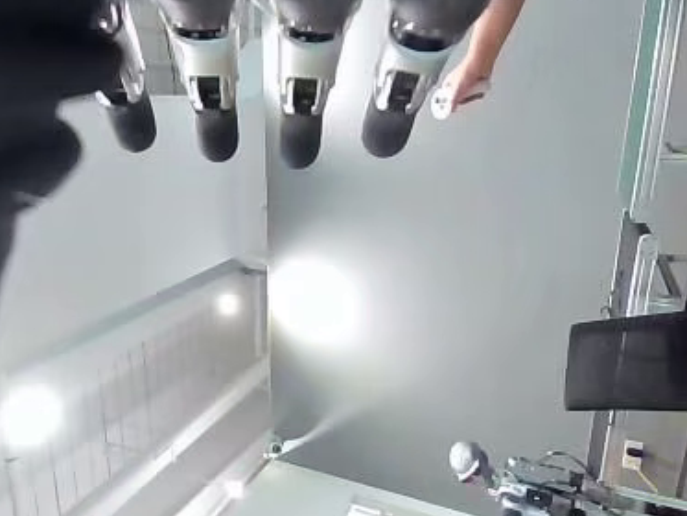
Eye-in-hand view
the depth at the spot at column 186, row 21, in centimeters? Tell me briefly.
Maybe 13.4 cm.
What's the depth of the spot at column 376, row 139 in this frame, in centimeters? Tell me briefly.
Close to 19.1 cm.
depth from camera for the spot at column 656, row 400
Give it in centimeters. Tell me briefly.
Approximately 174.3 cm.
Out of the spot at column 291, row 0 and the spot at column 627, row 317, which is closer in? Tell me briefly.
The spot at column 291, row 0 is closer.
